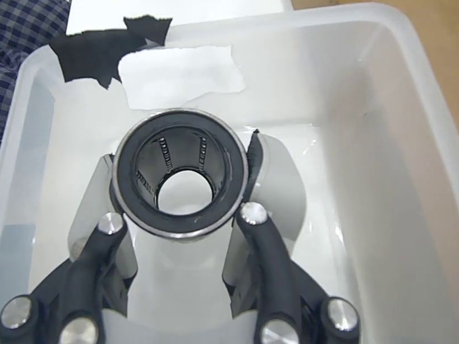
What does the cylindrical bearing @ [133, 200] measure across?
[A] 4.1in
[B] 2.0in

B

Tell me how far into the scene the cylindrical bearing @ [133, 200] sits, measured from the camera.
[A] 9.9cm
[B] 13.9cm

A

